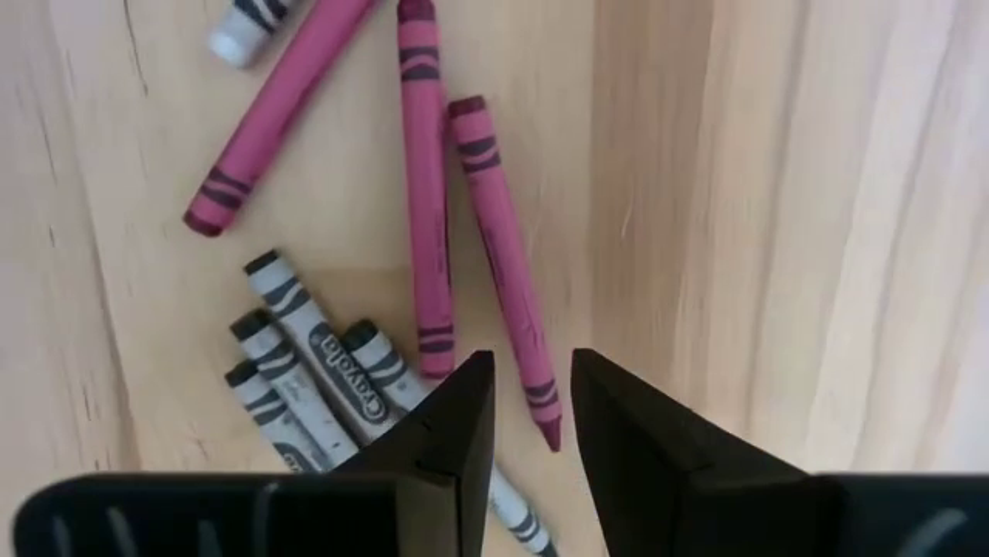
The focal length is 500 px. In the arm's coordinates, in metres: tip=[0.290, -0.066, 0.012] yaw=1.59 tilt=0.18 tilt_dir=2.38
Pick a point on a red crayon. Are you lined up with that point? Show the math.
Red crayon: pixel (424, 95)
Spot straight below the gripper: (527, 343)
Gap right in the image ≈ -0.023 m
Gap up in the image ≈ 0.057 m
Image right, in the arm's axes = (cos(yaw), sin(yaw)) = (cos(1.59), sin(1.59)) = (-0.019, 1.000)
Image up, in the arm's axes = (-sin(yaw), cos(yaw)) = (-1.000, -0.019)
Move = gap right · image right + gap up · image up = -0.023 · (-0.019, 1.000) + 0.057 · (-1.000, -0.019) = (-0.057, -0.024) m
New position = tip + move = (0.290, -0.066) + (-0.057, -0.024) = (0.233, -0.090) m
Length of the move = √((-0.057)² + (-0.024)²) = 0.062 m
Lined up (within 0.02 m)? 0.062 ≥ 0.02, so no
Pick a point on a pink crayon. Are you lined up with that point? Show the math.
Pink crayon: pixel (469, 110)
Spot straight below the gripper: (527, 343)
Gap right in the image ≈ -0.014 m
Gap up in the image ≈ 0.054 m
Image right, in the arm's axes = (cos(yaw), sin(yaw)) = (cos(1.59), sin(1.59)) = (-0.019, 1.000)
Image up, in the arm's axes = (-sin(yaw), cos(yaw)) = (-1.000, -0.019)
Move = gap right · image right + gap up · image up = -0.014 · (-0.019, 1.000) + 0.054 · (-1.000, -0.019) = (-0.054, -0.015) m
New position = tip + move = (0.290, -0.066) + (-0.054, -0.015) = (0.236, -0.081) m
Length of the move = √((-0.054)² + (-0.015)²) = 0.056 m
Lined up (within 0.02 m)? 0.056 ≥ 0.02, so no
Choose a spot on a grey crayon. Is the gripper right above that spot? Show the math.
Grey crayon: pixel (280, 426)
Spot straight below the gripper: (527, 343)
Gap right in the image ≈ -0.059 m
Gap up in the image ≈ -0.017 m
Image right, in the arm's axes = (cos(yaw), sin(yaw)) = (cos(1.59), sin(1.59)) = (-0.019, 1.000)
Image up, in the arm's axes = (-sin(yaw), cos(yaw)) = (-1.000, -0.019)
Move = gap right · image right + gap up · image up = -0.059 · (-0.019, 1.000) + (-0.017) · (-1.000, -0.019) = (0.018, -0.059) m
New position = tip + move = (0.290, -0.066) + (0.018, -0.059) = (0.308, -0.125) m
Length of the move = √(0.018² + (-0.059)²) = 0.062 m
Lined up (within 0.02 m)? 0.062 ≥ 0.02, so no
